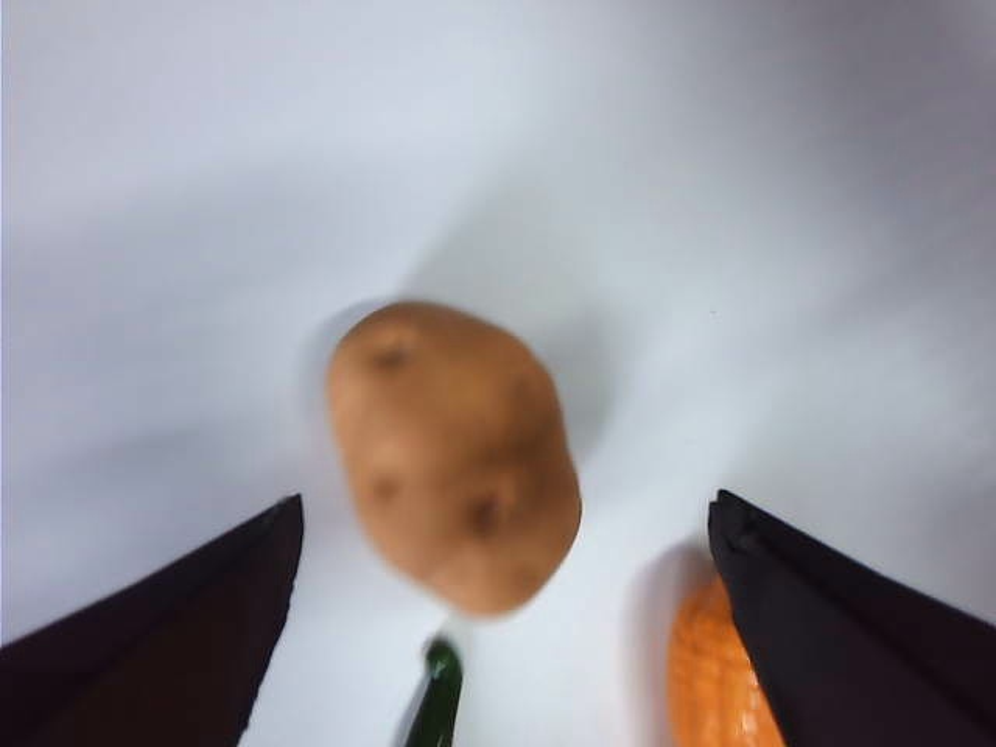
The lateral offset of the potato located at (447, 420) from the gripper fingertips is 16 millimetres to the left.
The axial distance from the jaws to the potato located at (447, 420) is 52 millimetres.
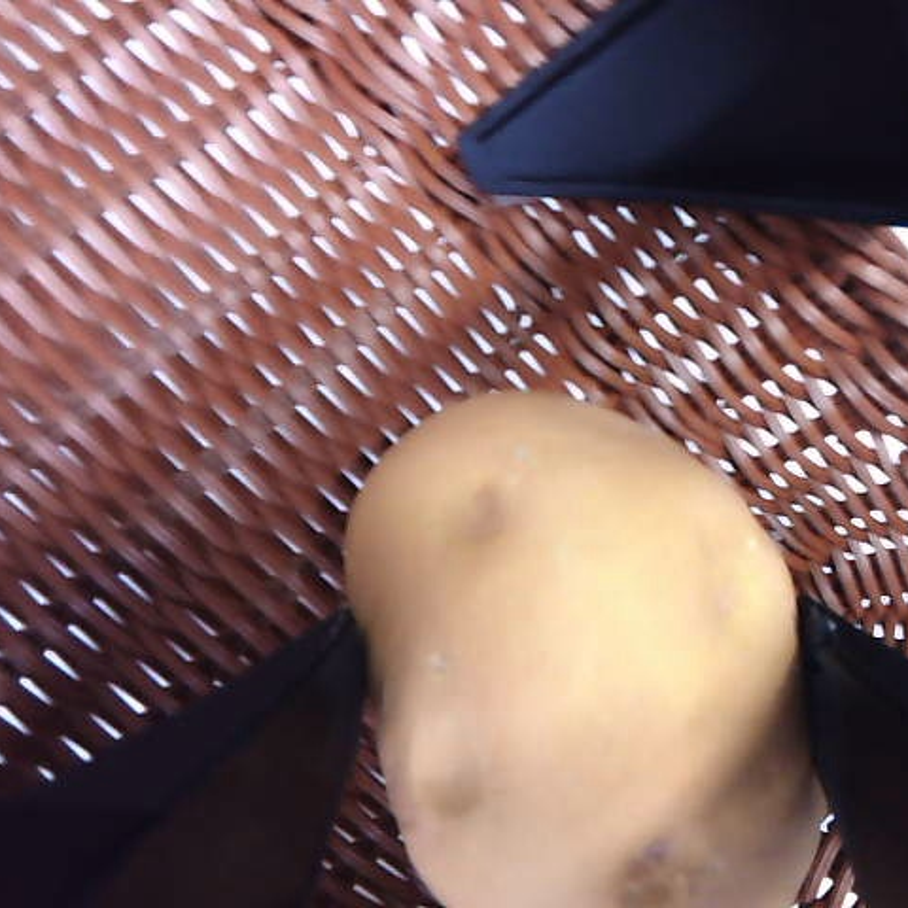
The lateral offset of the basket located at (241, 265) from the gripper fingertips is 70 millimetres to the left.
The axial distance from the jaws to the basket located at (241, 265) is 66 millimetres.
